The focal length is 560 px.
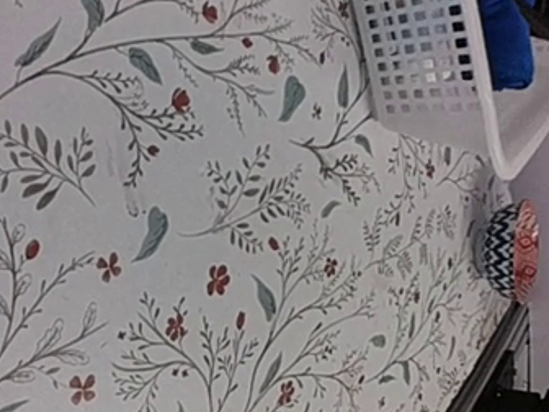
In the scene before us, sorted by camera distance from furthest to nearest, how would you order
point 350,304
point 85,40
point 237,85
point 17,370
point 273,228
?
1. point 350,304
2. point 273,228
3. point 237,85
4. point 85,40
5. point 17,370

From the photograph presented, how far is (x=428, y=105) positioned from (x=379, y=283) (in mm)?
143

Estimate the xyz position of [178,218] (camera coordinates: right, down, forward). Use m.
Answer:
(-0.046, 0.006, 0.268)

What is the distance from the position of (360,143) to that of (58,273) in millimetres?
248

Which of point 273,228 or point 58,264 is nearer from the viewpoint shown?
point 58,264

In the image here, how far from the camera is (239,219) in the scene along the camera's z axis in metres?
0.300

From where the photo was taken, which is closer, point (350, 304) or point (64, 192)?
point (64, 192)

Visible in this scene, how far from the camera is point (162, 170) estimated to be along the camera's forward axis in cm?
25.9

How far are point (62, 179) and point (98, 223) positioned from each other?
26mm

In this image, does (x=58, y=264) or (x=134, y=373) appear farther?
(x=134, y=373)

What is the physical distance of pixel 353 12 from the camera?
0.393m

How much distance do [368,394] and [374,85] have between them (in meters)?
0.234

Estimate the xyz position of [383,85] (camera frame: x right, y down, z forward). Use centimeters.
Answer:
(7.8, -8.6, 38.9)

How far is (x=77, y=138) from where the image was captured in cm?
22.3

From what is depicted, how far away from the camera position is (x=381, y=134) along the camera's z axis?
0.423 metres

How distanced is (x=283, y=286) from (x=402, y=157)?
18.0cm

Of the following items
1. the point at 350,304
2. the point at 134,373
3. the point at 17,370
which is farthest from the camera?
the point at 350,304

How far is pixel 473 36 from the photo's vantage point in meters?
0.303

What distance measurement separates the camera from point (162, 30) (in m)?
0.257

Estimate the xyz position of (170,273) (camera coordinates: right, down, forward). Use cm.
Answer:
(-5.0, 3.2, 26.3)

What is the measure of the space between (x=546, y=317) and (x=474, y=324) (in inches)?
10.66

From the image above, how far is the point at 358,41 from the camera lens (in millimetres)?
398

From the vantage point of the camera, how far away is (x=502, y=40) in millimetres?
374
